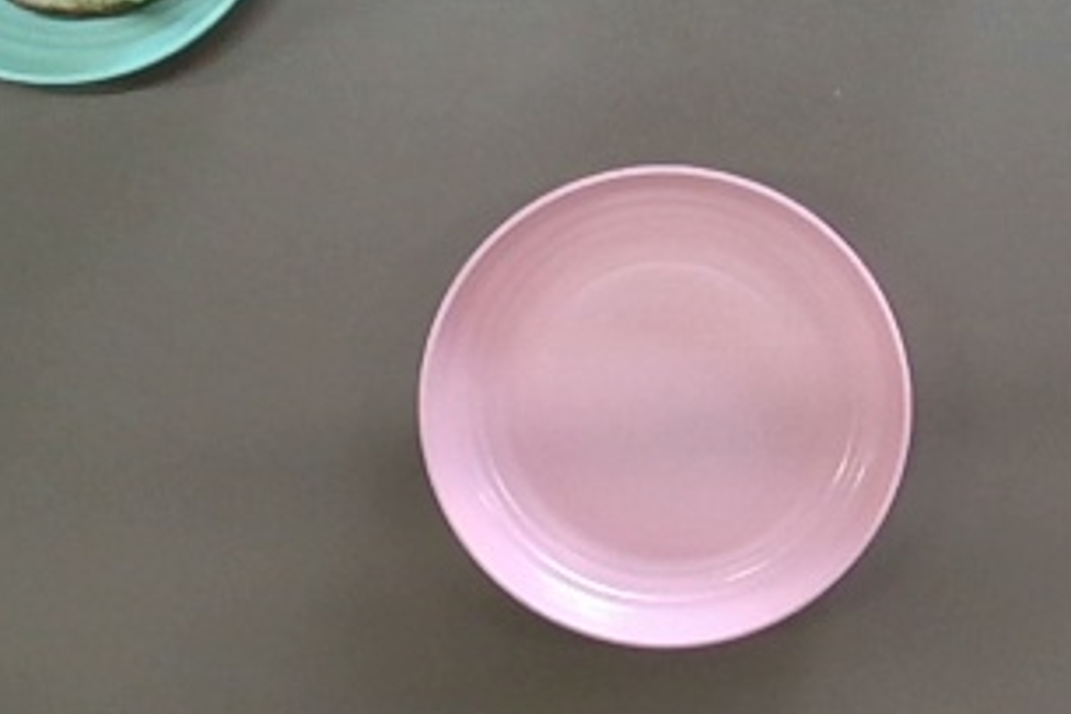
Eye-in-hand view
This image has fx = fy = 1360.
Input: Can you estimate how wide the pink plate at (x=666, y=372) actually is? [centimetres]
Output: around 19.7 centimetres
